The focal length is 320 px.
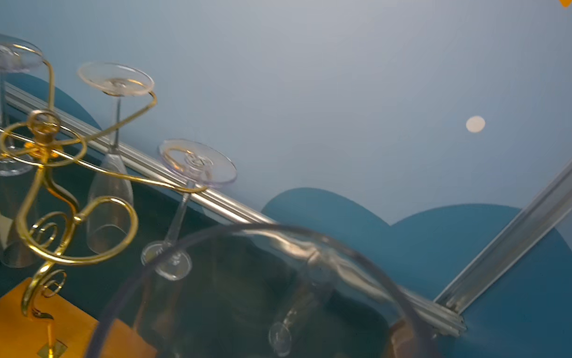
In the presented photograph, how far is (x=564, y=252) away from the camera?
49.0 centimetres

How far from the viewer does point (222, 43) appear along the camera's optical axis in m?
0.569

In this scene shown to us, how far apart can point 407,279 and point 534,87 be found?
14.44 inches

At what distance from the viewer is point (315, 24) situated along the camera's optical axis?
1.730ft

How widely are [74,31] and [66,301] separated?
505 millimetres

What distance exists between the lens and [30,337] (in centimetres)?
36.7

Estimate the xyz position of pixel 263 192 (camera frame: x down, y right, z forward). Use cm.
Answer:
(2.6, -5.1, 66.6)

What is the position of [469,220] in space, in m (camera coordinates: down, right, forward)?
(0.070, 0.314, 0.592)

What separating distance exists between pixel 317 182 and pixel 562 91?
0.368 m

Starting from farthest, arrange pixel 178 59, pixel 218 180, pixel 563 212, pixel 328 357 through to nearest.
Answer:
1. pixel 178 59
2. pixel 563 212
3. pixel 218 180
4. pixel 328 357

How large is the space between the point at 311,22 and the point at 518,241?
46.8 cm

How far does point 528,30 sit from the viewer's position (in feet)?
1.565

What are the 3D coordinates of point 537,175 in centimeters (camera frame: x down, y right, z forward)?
(-0.3, 38.3, 54.0)

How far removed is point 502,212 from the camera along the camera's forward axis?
0.574 m

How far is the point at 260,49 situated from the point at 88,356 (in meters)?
0.545

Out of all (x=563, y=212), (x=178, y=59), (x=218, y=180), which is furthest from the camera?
(x=178, y=59)

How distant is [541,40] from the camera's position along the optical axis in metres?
0.478

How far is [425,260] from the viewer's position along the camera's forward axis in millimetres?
641

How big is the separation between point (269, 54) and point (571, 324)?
1.814 ft

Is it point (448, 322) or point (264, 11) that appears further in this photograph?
point (448, 322)

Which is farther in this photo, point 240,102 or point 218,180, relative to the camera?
point 240,102

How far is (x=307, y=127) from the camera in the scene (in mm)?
593

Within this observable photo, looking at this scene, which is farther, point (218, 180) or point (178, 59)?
point (178, 59)
